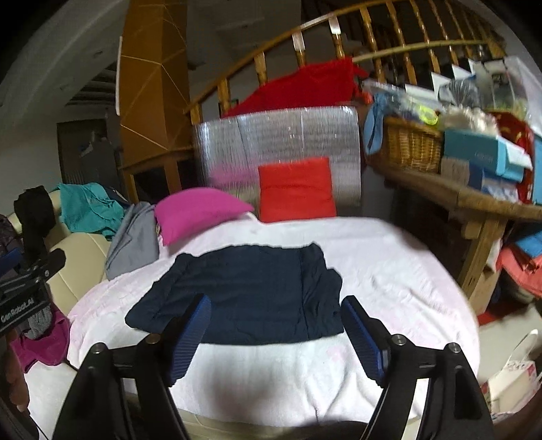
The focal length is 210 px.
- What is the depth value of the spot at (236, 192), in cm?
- 134.1cm
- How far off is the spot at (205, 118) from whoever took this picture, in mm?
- 1325mm
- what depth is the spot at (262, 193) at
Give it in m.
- 1.169m
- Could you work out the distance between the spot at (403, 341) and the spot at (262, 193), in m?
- 1.129m
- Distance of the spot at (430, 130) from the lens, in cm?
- 62.0cm
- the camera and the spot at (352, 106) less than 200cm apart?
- yes
